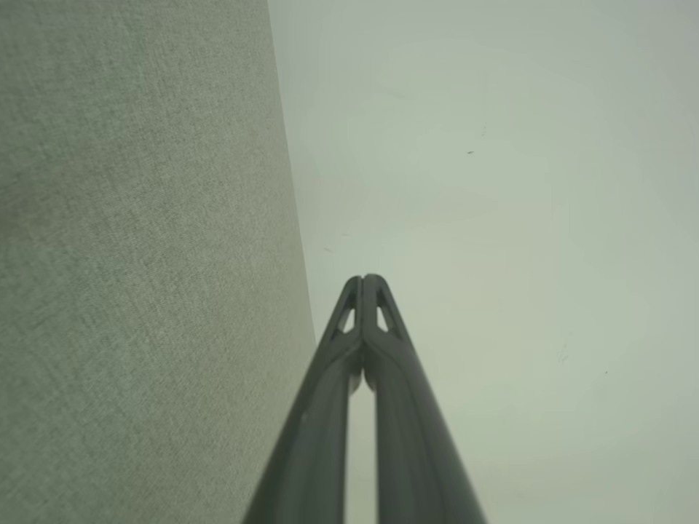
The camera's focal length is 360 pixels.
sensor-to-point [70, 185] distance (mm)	143
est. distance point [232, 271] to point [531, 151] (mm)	429
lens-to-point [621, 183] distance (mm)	480
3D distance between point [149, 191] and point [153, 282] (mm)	48
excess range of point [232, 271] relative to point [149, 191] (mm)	88
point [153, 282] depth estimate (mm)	189
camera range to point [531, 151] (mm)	482
